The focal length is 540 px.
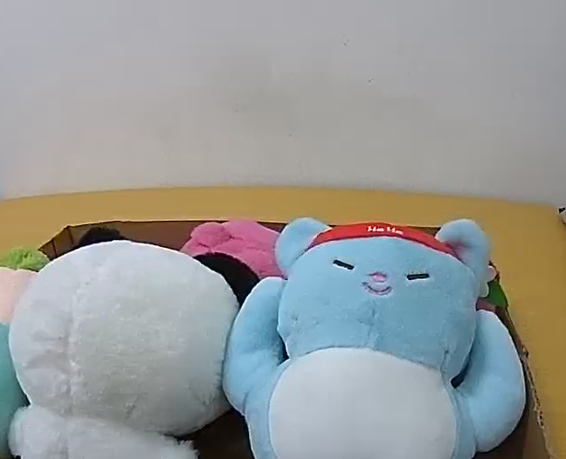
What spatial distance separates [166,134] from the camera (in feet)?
3.147

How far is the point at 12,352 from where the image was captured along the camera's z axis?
31.2 cm

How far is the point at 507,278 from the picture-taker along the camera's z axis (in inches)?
23.99

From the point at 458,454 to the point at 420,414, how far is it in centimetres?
3.3

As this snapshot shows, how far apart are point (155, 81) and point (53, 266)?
0.677m

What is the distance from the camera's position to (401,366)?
26.4 cm

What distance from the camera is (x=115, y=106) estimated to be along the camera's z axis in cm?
95.3

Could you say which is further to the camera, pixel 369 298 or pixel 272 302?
pixel 272 302

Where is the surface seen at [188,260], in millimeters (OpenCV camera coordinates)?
(-58, 18, 328)

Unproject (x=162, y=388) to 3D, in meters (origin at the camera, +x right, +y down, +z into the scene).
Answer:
(-0.069, 0.087, 0.289)

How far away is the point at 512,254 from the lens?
67.9 cm

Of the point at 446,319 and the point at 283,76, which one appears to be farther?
the point at 283,76

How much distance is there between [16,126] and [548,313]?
39.35 inches

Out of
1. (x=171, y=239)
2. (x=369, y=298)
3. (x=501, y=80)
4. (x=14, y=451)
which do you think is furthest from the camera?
(x=501, y=80)

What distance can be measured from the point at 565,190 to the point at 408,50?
0.370 m

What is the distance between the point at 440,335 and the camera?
0.275m

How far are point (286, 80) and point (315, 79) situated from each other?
0.049 m

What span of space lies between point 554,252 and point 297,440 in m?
0.574

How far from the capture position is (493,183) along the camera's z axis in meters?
0.895

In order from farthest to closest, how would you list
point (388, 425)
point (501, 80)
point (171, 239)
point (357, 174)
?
point (357, 174), point (501, 80), point (171, 239), point (388, 425)

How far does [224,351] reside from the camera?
12.44 inches

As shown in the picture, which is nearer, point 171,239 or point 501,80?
point 171,239

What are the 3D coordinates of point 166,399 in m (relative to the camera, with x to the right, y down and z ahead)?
(-0.068, 0.094, 0.292)
